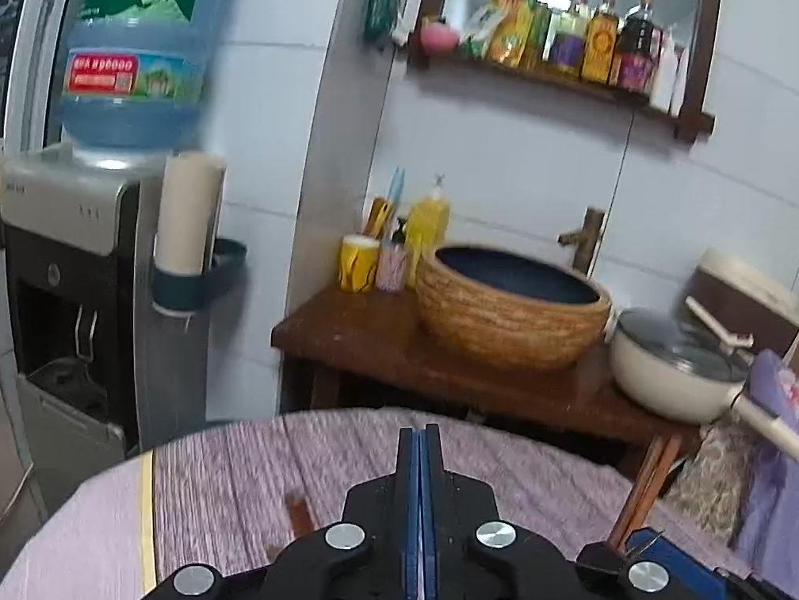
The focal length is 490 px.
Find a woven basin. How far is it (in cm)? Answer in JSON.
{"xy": [510, 298], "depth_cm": 76.1}
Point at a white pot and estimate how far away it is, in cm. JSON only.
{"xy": [678, 362], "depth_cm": 72.0}
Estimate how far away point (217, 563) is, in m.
0.354
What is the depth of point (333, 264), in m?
1.060
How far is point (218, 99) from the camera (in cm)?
76.1
